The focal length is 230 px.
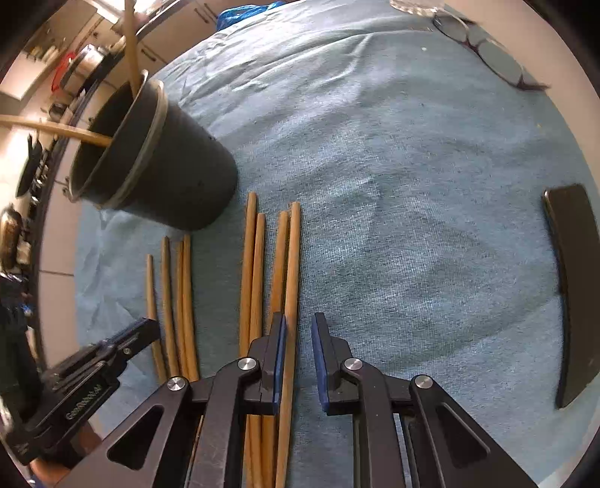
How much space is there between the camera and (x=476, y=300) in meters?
0.10

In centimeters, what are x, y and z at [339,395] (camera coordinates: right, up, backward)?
(1.5, -4.6, -6.8)

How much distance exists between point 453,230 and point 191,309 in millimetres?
181

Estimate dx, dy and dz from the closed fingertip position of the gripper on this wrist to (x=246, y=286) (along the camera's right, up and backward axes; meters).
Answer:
(-0.032, 0.020, -0.011)

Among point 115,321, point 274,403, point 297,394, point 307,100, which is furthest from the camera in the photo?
point 115,321

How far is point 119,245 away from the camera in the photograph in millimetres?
206

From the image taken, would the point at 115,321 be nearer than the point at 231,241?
No

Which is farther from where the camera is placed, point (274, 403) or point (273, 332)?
point (273, 332)

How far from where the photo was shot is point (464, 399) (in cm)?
9.0

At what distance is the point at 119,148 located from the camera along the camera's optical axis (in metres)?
0.07

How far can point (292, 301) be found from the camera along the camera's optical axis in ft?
0.43

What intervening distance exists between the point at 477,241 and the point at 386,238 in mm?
57

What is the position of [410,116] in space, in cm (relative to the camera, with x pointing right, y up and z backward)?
(7.9, 9.8, -12.2)

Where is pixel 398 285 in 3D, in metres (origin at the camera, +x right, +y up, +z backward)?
(0.055, -0.014, -0.115)

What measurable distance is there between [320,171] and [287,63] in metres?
0.14

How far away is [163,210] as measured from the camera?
0.12 m

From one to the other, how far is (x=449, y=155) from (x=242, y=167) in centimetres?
14.5

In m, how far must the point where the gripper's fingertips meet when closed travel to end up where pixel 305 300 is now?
0.01

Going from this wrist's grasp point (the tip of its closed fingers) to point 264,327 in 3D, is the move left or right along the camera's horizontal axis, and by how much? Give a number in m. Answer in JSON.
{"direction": "left", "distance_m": 0.021}

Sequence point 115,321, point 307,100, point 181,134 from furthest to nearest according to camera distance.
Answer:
point 115,321 → point 307,100 → point 181,134

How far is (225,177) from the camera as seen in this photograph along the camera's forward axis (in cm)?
14.6

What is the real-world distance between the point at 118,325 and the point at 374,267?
10.22 inches

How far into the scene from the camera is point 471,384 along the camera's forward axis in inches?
3.56

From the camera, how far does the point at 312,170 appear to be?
0.14 meters

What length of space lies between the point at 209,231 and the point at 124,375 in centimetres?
20.5

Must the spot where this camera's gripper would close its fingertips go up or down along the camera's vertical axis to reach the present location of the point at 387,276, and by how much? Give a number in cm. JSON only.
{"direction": "up", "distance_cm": 2.7}

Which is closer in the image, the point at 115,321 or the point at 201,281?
the point at 201,281
